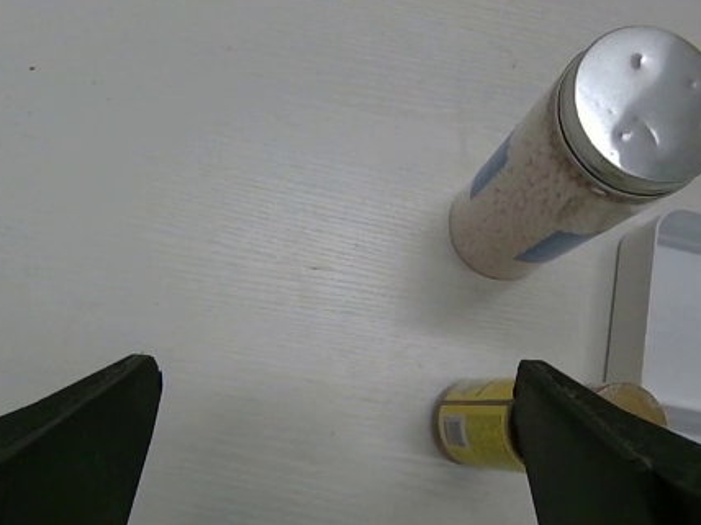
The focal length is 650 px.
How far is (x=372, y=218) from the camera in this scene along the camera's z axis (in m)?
0.350

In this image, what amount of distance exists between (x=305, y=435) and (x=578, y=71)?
208mm

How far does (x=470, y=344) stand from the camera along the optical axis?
341 mm

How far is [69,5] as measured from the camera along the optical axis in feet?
1.175

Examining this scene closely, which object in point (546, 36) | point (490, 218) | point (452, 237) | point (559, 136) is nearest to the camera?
point (559, 136)

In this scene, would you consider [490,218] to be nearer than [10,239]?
Yes

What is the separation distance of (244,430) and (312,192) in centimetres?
13.0

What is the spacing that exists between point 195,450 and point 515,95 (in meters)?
0.264

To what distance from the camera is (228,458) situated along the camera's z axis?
0.312m

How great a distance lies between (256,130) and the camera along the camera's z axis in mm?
354

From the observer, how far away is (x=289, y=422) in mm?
320

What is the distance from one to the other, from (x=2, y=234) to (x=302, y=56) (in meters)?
0.185

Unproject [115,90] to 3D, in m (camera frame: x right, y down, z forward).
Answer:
(-0.126, -0.092, 0.350)

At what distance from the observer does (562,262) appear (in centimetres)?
35.8

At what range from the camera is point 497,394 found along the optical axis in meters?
0.260

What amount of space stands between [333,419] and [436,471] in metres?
0.059

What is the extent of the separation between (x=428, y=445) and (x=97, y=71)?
0.265 metres

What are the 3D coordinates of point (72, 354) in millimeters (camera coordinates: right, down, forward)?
(-137, 45, 316)

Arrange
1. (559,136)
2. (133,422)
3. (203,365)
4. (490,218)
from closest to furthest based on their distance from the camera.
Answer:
1. (133,422)
2. (559,136)
3. (490,218)
4. (203,365)

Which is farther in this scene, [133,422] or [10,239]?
[10,239]

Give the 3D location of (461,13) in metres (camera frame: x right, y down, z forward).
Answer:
(0.065, -0.146, 0.386)

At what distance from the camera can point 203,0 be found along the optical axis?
1.209 ft
